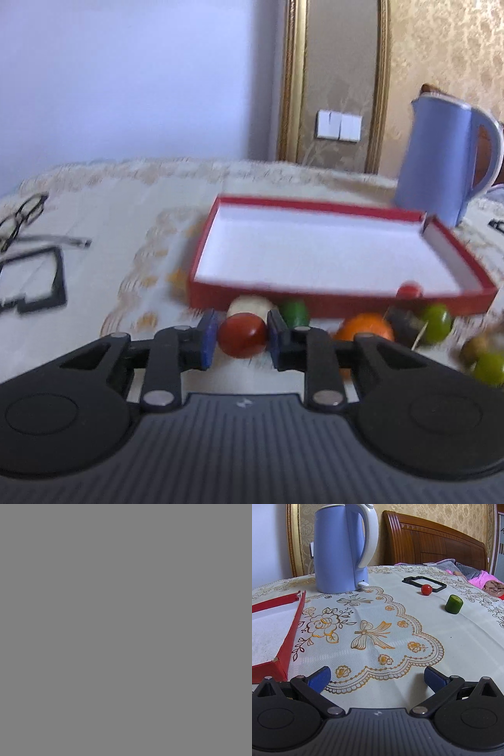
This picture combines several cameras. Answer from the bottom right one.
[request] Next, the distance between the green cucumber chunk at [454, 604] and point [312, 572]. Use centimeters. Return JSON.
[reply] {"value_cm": 79.5}
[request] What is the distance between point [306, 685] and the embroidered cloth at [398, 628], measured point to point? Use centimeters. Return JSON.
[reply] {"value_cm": 17.1}
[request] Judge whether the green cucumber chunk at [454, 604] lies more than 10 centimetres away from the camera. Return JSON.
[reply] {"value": true}
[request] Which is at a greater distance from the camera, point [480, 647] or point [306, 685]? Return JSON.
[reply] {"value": "point [480, 647]"}
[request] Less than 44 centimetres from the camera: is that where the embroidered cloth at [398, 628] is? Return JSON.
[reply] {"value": true}
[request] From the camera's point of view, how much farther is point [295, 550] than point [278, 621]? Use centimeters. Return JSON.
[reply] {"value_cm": 39.0}
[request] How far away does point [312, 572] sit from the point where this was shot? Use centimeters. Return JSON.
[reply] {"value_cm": 76.1}
